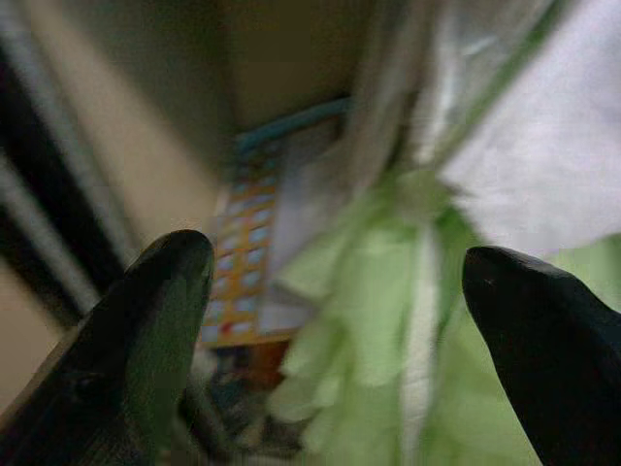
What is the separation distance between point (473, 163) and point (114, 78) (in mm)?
361

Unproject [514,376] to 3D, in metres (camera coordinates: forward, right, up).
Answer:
(0.081, 0.041, -0.029)

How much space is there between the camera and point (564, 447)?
6.6 cm

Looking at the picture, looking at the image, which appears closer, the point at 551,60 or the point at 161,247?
the point at 161,247

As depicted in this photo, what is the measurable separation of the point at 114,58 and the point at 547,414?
1.461 feet

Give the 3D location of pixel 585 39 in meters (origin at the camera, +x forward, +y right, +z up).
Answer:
(0.164, 0.112, 0.081)

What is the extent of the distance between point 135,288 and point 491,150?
0.534 ft

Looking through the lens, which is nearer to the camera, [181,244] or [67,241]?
[181,244]

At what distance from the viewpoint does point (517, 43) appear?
0.20 metres

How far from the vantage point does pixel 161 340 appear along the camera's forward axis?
69 millimetres

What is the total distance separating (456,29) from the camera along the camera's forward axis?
222 mm

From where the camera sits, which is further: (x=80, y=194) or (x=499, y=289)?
(x=80, y=194)

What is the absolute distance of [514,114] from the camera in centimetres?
17.3

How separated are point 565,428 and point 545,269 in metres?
0.03

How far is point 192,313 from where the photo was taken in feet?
0.28

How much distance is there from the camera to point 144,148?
442 millimetres

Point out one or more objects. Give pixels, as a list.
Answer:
- colourful patterned sheet (244, 251)

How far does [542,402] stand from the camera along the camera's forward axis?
0.07 m
